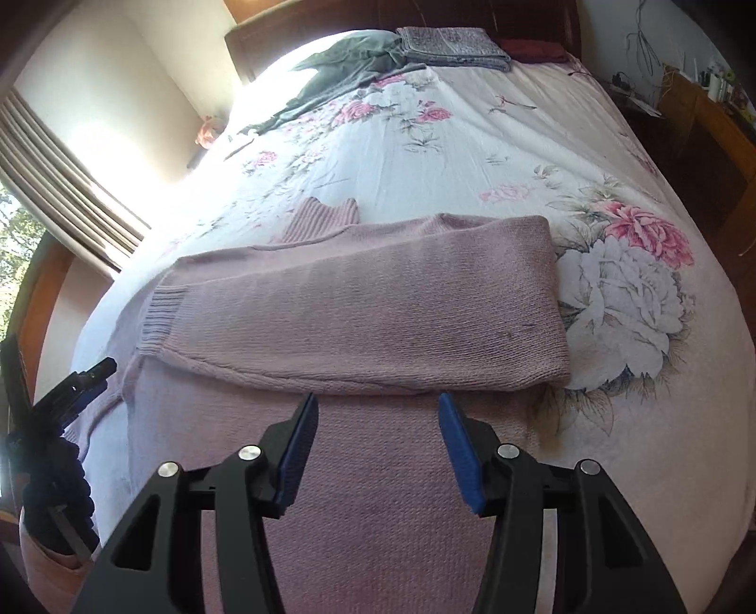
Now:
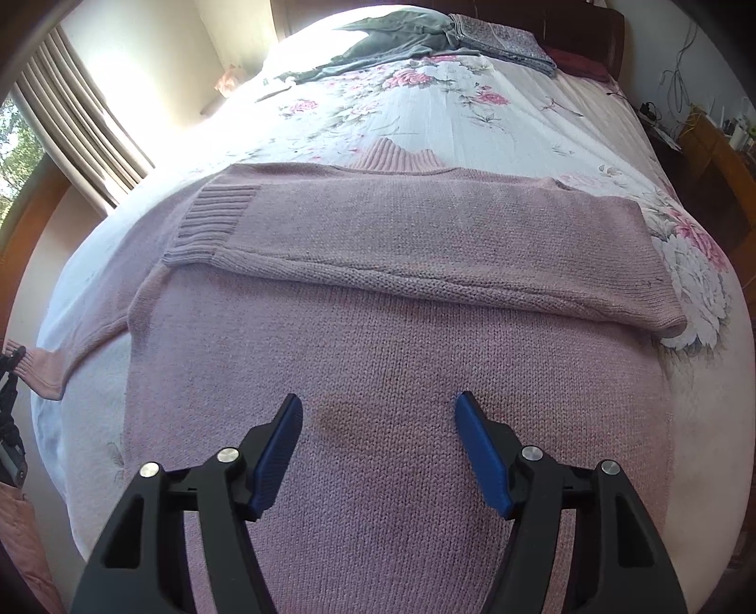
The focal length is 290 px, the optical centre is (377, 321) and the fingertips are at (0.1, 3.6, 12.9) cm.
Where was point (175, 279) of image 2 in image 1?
[145, 366]
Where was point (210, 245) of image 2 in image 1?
[157, 345]
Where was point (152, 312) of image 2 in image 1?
[135, 390]
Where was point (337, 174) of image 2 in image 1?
[253, 256]
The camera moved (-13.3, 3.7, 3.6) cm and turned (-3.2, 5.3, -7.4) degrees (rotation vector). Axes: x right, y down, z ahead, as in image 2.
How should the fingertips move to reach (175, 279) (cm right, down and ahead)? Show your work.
Match in image 1: (145, 366)
Lens distortion: too large to triangulate
Depth by eye ~ 19.3 cm
Right of the camera ~ -16.5 cm
Down from the camera ~ -3.4 cm
Offset = (right, down, depth) - fingertips = (-16.5, -3.4, 19.3) - (0.1, 3.6, 12.9) = (-16.6, -7.0, 6.4) cm
Would the fingertips close on that exact spot? no
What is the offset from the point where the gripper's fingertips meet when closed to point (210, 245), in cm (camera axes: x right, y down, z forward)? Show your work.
Match in image 1: (157, 345)
Lens distortion: too large to triangulate
Depth by eye ~ 18.8 cm
Right of the camera ~ -12.7 cm
Down from the camera ~ -5.7 cm
Offset = (right, down, depth) - fingertips = (-12.7, -5.7, 18.8) - (0.1, 3.6, 12.9) = (-12.8, -9.3, 5.9) cm
Would the fingertips close on that exact spot? no
